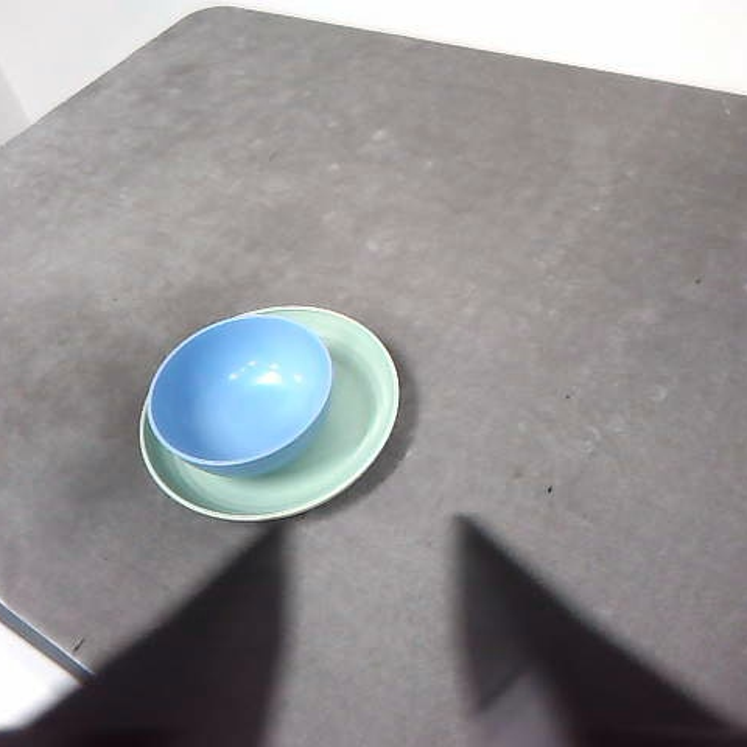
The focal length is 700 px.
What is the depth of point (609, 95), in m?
0.773
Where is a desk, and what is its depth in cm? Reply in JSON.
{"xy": [557, 282], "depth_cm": 60.8}
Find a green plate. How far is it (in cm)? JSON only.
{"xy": [358, 411], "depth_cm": 54.0}
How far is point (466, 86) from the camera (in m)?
0.819
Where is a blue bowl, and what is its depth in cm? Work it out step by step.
Position in the image: (241, 391)
Endpoints: (150, 395), (327, 395)
Span in pixels = 327 - 150 = 177 px
Physical span ≈ 12.9 cm
Distance = focal length * physical span / span in pixels = 700 * 12.9 / 177 = 51.0 cm
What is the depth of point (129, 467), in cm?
54.4
